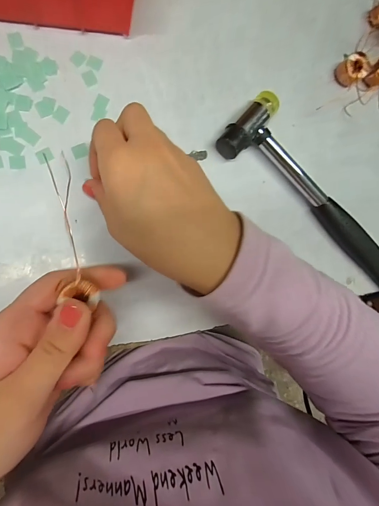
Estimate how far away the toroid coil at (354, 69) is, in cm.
26.6
